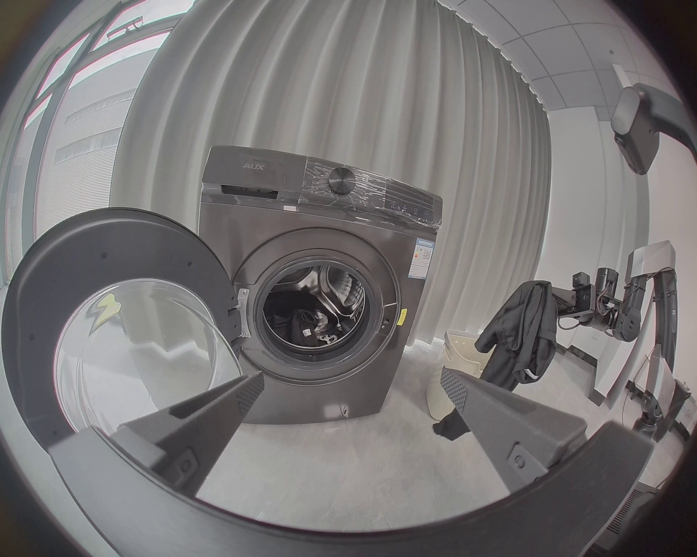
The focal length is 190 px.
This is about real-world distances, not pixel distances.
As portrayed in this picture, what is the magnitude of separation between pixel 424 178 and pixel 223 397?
1071mm

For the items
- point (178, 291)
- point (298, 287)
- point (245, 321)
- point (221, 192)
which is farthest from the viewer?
point (298, 287)

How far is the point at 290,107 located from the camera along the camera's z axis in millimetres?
612

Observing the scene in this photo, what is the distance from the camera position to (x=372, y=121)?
746 mm

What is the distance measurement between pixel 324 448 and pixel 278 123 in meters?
1.24

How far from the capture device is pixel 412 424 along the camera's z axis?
2.072ft

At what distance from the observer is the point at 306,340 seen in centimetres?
58.9

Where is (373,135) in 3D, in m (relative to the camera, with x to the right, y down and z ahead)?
(0.123, -0.692, 0.779)

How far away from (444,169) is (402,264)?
2.755 ft

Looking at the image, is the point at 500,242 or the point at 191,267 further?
the point at 500,242

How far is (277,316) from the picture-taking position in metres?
0.62

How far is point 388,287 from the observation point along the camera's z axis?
49.9 cm

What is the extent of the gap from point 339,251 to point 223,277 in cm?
25.4

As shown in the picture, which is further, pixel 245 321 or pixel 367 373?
pixel 367 373

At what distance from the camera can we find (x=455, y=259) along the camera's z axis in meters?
1.10

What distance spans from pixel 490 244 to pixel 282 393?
5.035 ft

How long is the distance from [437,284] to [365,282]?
861 mm

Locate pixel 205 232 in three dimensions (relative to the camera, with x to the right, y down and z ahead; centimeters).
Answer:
(-29.8, -9.3, 33.2)

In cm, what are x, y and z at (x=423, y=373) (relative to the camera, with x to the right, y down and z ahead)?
(43.2, 55.2, 97.0)

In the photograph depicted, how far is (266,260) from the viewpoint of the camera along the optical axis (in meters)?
0.39

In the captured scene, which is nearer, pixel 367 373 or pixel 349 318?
pixel 367 373

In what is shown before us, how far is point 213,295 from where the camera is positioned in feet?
0.95

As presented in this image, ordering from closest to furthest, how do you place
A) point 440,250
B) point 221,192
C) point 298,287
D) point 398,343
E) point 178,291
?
point 178,291 → point 221,192 → point 398,343 → point 298,287 → point 440,250
